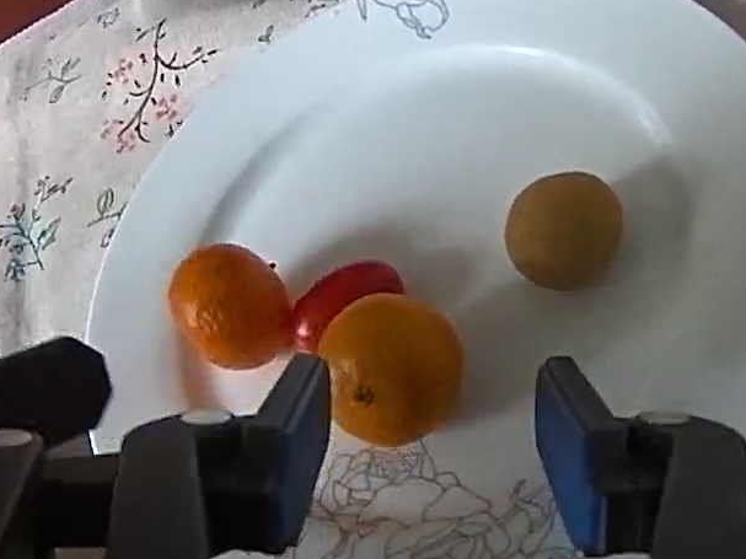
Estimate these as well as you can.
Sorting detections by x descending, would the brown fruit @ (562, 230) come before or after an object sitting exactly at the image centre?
before
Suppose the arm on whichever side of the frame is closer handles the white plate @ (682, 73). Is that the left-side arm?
no
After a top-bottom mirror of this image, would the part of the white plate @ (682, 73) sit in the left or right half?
right
